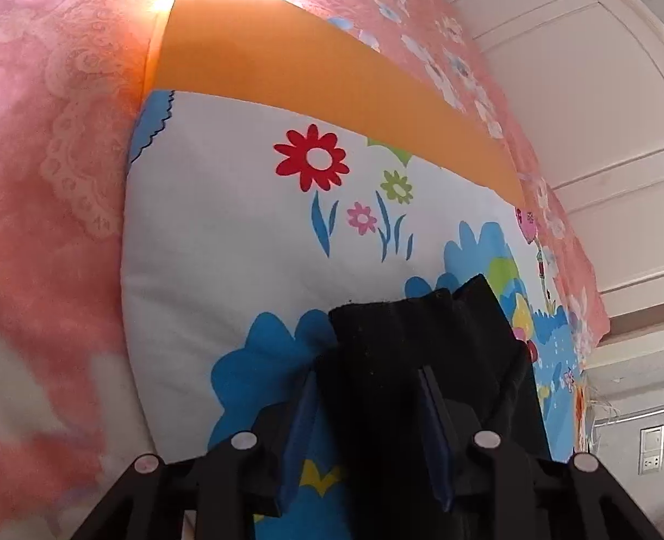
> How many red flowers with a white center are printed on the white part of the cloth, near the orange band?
One
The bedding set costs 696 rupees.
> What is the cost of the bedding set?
696 rupees
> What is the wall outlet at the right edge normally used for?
Plugging in electrical devices
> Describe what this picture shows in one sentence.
A black gripper is over a piece of black fabric lying on a white, blue and orange cloth with a flower print, on top of pink floral bedding.
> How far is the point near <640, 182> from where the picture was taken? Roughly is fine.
Roughly 59 cm
